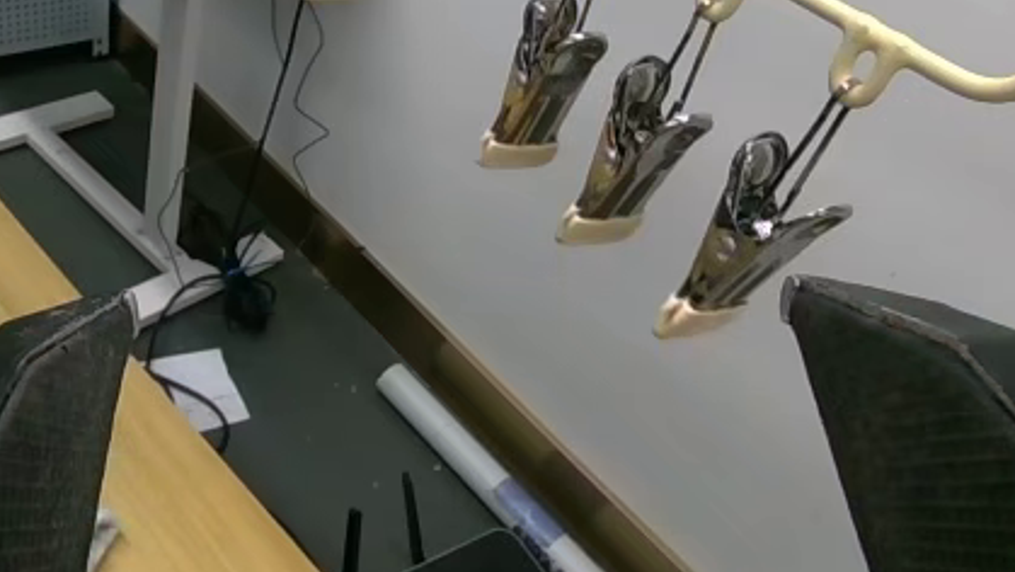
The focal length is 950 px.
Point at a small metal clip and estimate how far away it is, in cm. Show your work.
Location: (752, 241)
Edges: (725, 189), (787, 263)
Size in the image = √((787 − 725)² + (263 − 189)²) = 97 px
True size ≈ 2.5 cm
Distance = focal length × true size / size in the image = 950 × 2.5 / 97 = 24.5 cm
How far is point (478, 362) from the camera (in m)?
1.25
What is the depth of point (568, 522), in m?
1.17
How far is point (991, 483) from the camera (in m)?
0.07
